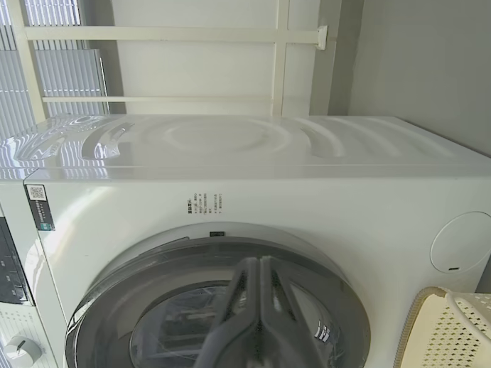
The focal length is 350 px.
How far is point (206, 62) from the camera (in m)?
1.01
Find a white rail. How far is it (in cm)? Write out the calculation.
Location: (278, 35)
Edge pixels: (15, 39), (325, 39)
Apparent size = 325 - 15 = 310 px
Real size: about 82.2 cm
Distance = focal length * real size / apparent size = 350 * 82.2 / 310 = 92.8 cm
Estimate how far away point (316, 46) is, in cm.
99.0
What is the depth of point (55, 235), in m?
0.43
